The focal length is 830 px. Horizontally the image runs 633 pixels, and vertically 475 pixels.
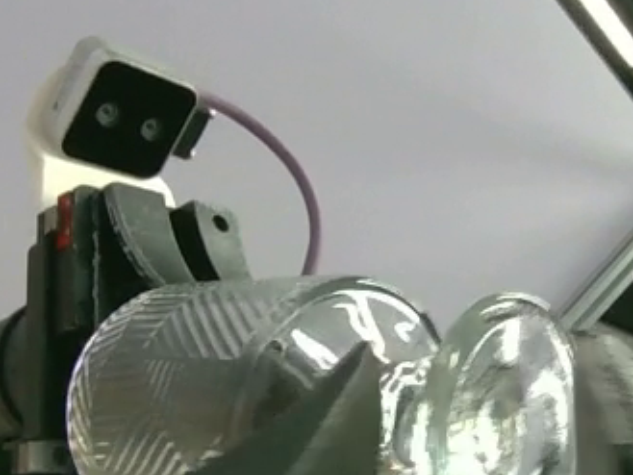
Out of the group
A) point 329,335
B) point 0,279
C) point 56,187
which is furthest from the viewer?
point 0,279

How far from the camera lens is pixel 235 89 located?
0.821 m

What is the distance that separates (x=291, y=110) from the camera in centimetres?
83.1

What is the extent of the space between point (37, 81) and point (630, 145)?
1.969 ft

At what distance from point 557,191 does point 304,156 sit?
27.7 cm

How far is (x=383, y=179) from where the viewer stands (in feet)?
2.802

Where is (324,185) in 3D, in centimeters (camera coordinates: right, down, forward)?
(1.1, -5.2, 84.6)

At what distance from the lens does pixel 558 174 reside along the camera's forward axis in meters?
0.883

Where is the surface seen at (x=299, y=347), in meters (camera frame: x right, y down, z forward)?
(-0.003, 0.023, 0.182)

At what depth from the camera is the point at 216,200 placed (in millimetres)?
832

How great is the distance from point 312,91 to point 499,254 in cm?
26.3

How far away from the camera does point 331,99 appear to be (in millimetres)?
835

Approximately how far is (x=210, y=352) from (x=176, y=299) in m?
0.035

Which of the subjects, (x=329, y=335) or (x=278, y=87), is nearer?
(x=329, y=335)

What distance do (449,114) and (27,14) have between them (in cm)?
39.5

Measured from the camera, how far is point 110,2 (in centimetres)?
79.5

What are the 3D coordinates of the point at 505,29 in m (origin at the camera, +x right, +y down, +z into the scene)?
(0.197, -0.217, 0.849)

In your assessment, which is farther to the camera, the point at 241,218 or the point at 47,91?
the point at 241,218

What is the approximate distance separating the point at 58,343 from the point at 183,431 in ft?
0.360

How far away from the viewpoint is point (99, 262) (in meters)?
0.295

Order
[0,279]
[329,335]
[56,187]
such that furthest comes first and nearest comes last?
[0,279], [56,187], [329,335]

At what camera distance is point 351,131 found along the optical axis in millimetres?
842

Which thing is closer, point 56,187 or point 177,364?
point 177,364
